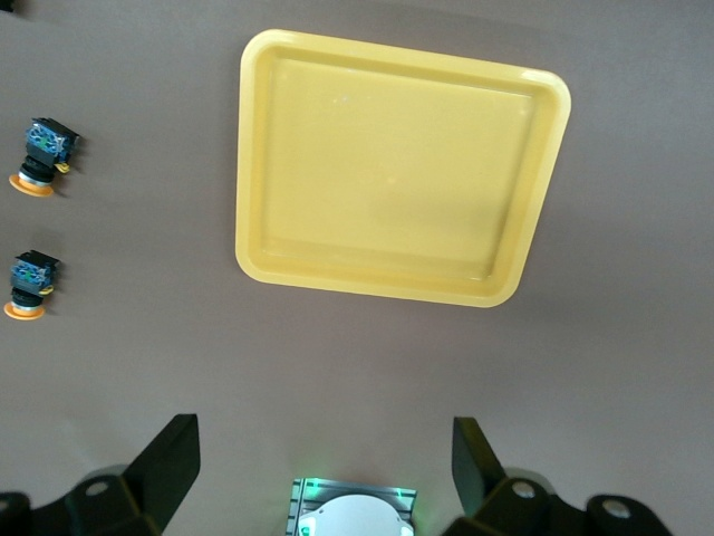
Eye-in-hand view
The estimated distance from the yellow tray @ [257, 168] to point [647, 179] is forty-four centimetres.
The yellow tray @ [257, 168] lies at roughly forty-seven centimetres from the camera.
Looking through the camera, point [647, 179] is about forty-nine centimetres away.
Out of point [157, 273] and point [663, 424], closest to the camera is point [157, 273].
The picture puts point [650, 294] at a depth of fifty-five centimetres.
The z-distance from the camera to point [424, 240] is fifty-two centimetres.
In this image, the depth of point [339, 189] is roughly forty-nine centimetres.
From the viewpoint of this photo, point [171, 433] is thirteen centimetres away.
